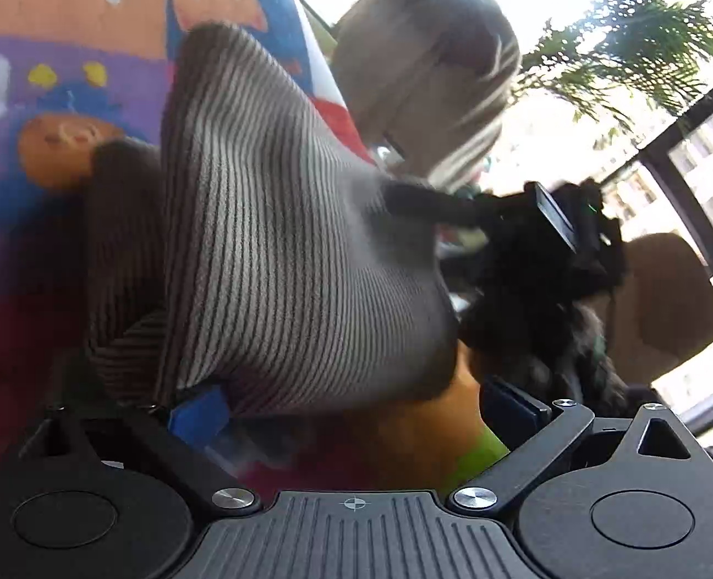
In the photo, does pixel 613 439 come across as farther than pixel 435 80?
No

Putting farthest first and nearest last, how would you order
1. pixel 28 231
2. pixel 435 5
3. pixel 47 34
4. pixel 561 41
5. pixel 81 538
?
pixel 561 41, pixel 435 5, pixel 47 34, pixel 28 231, pixel 81 538

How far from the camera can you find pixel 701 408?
1.595 meters

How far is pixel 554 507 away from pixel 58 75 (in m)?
0.322

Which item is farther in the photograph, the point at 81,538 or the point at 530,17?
the point at 530,17

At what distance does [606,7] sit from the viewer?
4.618 feet

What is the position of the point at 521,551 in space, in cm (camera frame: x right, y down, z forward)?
(2.4, 3.8, 4.8)

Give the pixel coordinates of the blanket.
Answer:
(22, 82)

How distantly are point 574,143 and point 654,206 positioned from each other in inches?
20.70

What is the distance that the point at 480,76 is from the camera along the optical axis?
3.176 ft

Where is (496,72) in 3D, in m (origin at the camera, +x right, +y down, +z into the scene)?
(0.376, -0.579, 0.955)

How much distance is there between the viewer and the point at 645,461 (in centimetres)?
6.2

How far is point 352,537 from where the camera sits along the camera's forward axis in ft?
0.176

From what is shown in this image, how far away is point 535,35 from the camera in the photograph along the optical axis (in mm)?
1690

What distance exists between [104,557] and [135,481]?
0.020 metres

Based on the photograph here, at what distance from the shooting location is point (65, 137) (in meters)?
0.191

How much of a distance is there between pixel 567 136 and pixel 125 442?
221.0 centimetres

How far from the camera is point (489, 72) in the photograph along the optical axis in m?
0.949
